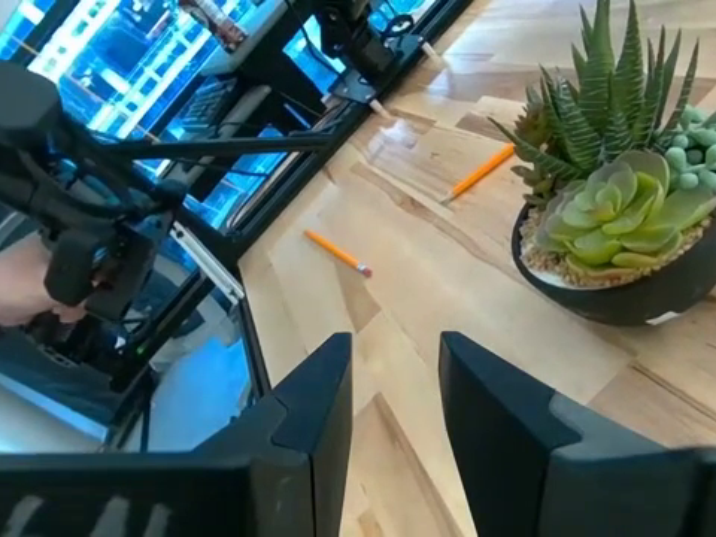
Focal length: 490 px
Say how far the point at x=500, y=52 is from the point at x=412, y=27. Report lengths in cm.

approx. 22.2 cm

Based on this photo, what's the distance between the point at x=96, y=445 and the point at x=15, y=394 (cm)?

approx. 57.1 cm

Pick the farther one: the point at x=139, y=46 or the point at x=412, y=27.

the point at x=139, y=46

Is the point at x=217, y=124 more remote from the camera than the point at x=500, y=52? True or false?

true

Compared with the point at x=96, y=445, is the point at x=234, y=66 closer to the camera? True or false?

true

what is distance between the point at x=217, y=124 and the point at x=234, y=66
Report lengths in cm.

approx. 15.2 cm

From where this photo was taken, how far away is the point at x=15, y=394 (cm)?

approx. 285.2 cm

